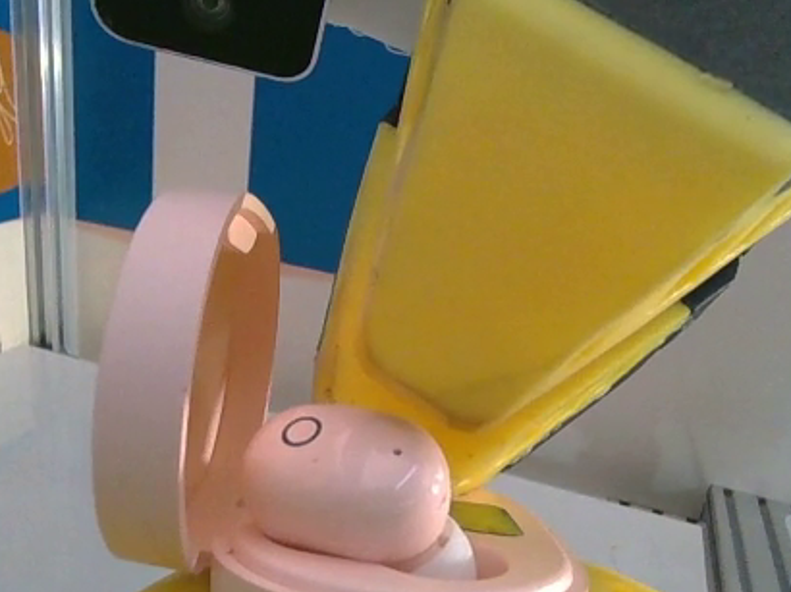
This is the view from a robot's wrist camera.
**Question:** In a mirror-image copy of this photo, is the pale pink earbud @ column 346, row 481 to the left or right of the lid?
**Answer:** left

**Question:** Two claims: the lid is to the left of the pale pink earbud @ column 346, row 481, or the lid is to the right of the pale pink earbud @ column 346, row 481, from the camera's view. Which direction appears in the false claim: left or right?
**Answer:** right

**Question:** If this image were a map with north pointing up, which of the pale pink earbud @ column 346, row 481 or the lid would lie further north?
**Answer:** the lid

